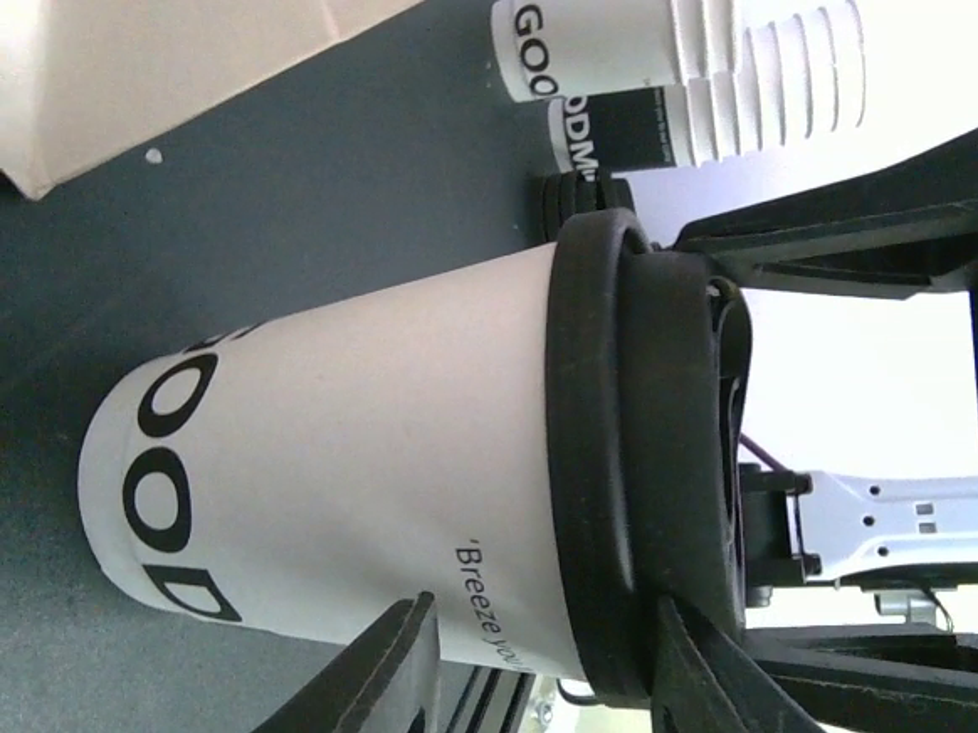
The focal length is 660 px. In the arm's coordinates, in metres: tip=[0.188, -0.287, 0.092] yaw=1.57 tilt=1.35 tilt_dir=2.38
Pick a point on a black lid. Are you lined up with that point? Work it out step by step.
Black lid: at (647, 337)
Where the gripper would land if lowered straight down: (483, 636)
Error right in the image ≈ -0.012 m, ignoring height (the point only appears right of the landing spot because of the viewpoint)
Error up in the image ≈ 0.039 m
Image right, in the arm's axes = (cos(yaw), sin(yaw)) = (cos(1.57), sin(1.57)) = (0.001, 1.000)
Image up, in the arm's axes = (-sin(yaw), cos(yaw)) = (-1.000, 0.001)
Move = error right × image right + error up × image up = -0.012 × (0.001, 1.000) + 0.039 × (-1.000, 0.001) = (-0.039, -0.012) m
Target = tip + move = (0.188, -0.287) + (-0.039, -0.012) = (0.149, -0.299) m
Distance to move = √((-0.039)² + (-0.012)²) = 0.041 m
Lined up (within 0.02 m)? 0.041 ≥ 0.02, so no
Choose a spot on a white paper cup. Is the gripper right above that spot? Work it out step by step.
White paper cup: at (558, 46)
Where the gripper would land if lowered straight down: (483, 636)
Error right in the image ≈ 0.194 m
Error up in the image ≈ 0.341 m
Image right, in the arm's axes = (cos(yaw), sin(yaw)) = (cos(1.57), sin(1.57)) = (0.001, 1.000)
Image up, in the arm's axes = (-sin(yaw), cos(yaw)) = (-1.000, 0.001)
Move = error right × image right + error up × image up = 0.194 × (0.001, 1.000) + 0.341 × (-1.000, 0.001) = (-0.341, 0.194) m
Target = tip + move = (0.188, -0.287) + (-0.341, 0.194) = (-0.153, -0.093) m
Distance to move = √((-0.341)² + 0.194²) = 0.392 m
Lined up (within 0.02 m)? 0.392 ≥ 0.02, so no
